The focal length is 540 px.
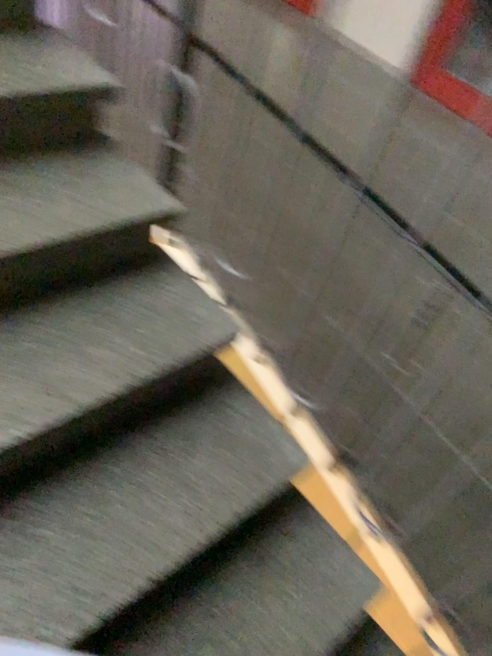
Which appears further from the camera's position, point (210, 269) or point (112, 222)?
point (210, 269)

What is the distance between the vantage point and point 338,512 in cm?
132

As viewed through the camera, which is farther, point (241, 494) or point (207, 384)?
point (207, 384)

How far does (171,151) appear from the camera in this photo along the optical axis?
3217 mm

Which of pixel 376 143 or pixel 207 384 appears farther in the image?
pixel 376 143

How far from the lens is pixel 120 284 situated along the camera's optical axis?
4.19 ft

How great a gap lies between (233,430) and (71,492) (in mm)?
377

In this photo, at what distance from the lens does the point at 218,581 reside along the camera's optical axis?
1.17 m

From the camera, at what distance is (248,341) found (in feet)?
7.60

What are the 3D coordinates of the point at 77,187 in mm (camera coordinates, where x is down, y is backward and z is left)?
(-313, -1262, 392)

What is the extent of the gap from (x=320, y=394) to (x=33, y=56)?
1.54 metres

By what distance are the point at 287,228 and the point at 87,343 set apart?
193cm

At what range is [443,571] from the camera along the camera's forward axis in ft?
5.81

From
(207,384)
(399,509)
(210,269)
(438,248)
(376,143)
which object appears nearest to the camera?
(207,384)

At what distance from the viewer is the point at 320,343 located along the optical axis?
236 cm

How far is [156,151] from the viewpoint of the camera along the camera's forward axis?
315 centimetres

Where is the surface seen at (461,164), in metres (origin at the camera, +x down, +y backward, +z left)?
(-1.18, -4.08, -1.63)

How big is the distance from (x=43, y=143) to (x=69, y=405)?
658 mm

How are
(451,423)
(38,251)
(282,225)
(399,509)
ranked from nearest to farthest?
(38,251) → (399,509) → (451,423) → (282,225)

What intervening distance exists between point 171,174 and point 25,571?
8.37 feet

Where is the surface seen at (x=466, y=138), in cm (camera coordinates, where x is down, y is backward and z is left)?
(-152, -451, -184)

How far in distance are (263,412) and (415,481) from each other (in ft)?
3.09

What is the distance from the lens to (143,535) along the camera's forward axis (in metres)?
1.06
